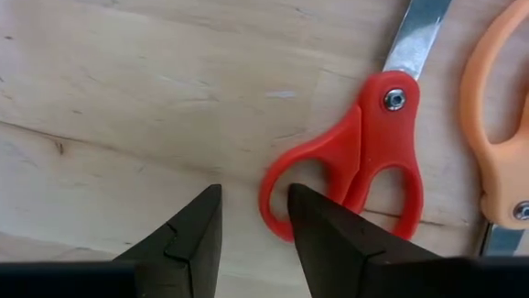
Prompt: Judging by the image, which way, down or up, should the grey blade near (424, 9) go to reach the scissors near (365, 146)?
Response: down

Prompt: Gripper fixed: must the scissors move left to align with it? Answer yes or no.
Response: yes

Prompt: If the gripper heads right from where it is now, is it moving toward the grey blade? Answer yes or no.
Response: yes

